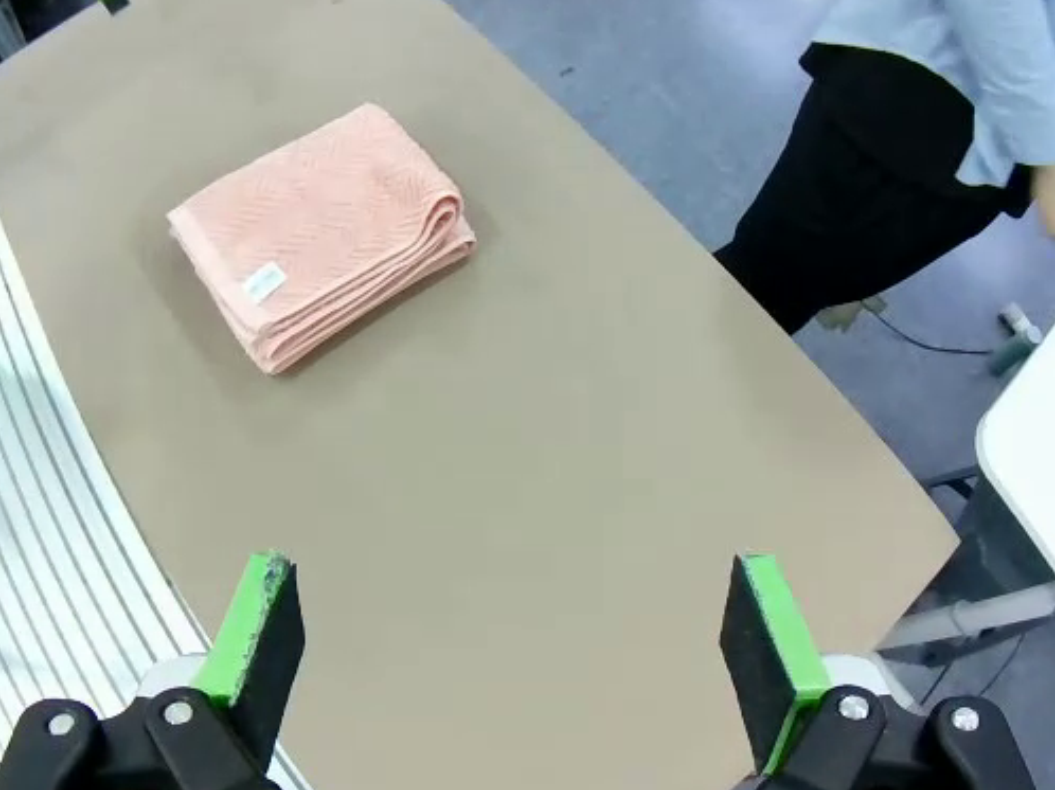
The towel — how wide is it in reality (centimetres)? about 24.0 cm
